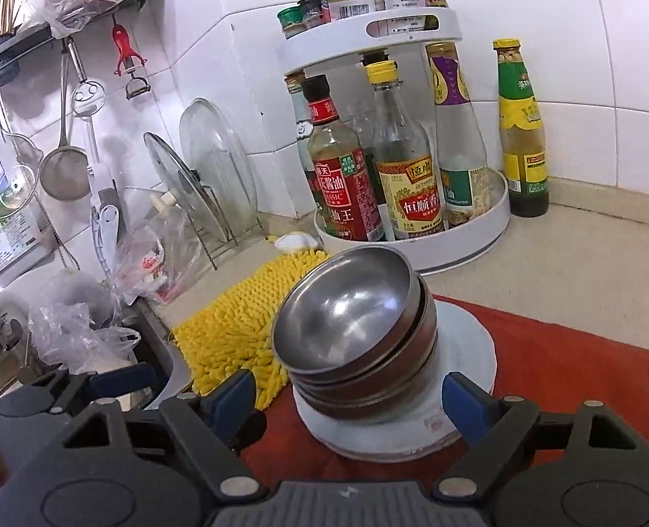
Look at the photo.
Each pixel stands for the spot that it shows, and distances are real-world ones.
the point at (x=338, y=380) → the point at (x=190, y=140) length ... 59.1 centimetres
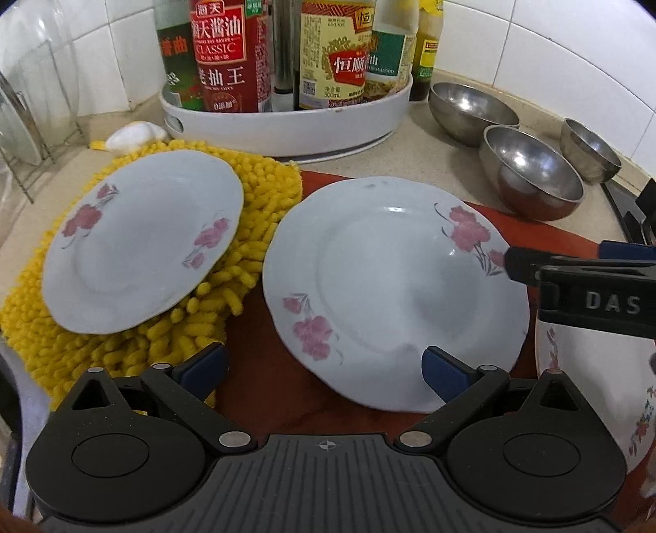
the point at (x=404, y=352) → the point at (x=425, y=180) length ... 17.4 centimetres
